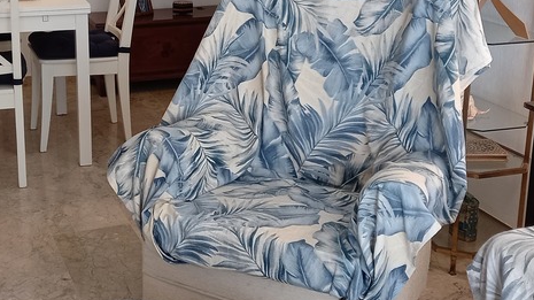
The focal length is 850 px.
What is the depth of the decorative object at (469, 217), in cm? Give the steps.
Opposite edges: (469, 192), (464, 242)
Real size ≈ 16.8 cm
Apparent size = √((469 - 464)² + (242 - 192)²) = 50 px
Distance = focal length × real size / apparent size = 850 × 16.8 / 50 = 285.6 cm
